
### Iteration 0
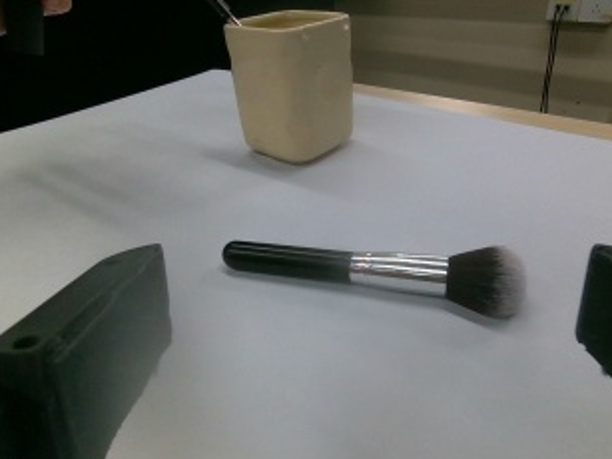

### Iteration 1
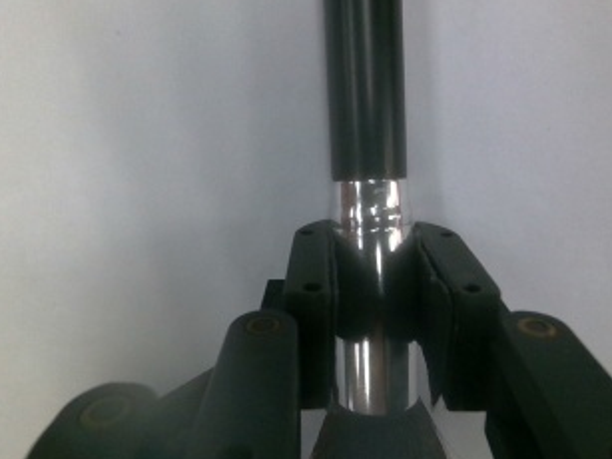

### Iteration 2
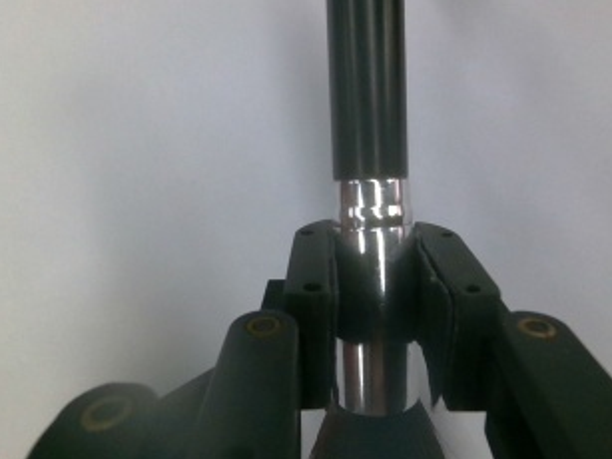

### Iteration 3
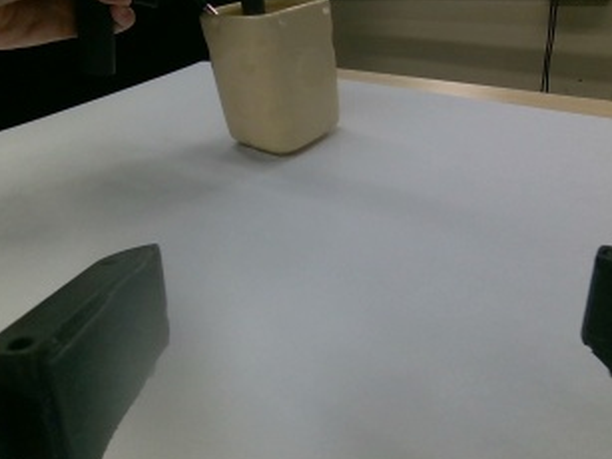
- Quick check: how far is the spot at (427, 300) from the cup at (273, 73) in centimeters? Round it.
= 20
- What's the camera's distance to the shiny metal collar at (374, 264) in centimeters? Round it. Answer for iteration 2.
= 8
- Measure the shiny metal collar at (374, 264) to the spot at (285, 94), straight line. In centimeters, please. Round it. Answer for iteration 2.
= 10
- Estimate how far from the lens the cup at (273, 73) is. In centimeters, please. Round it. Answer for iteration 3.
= 32
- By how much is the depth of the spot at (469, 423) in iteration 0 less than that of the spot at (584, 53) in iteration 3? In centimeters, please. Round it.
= 103
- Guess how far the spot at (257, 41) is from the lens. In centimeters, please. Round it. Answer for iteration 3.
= 31
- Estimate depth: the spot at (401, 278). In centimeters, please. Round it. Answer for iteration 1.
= 8
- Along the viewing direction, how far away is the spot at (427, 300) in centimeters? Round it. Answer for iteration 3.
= 21
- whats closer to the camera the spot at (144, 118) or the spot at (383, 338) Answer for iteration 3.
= spot at (383, 338)
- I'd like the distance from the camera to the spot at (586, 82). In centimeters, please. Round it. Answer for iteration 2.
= 15
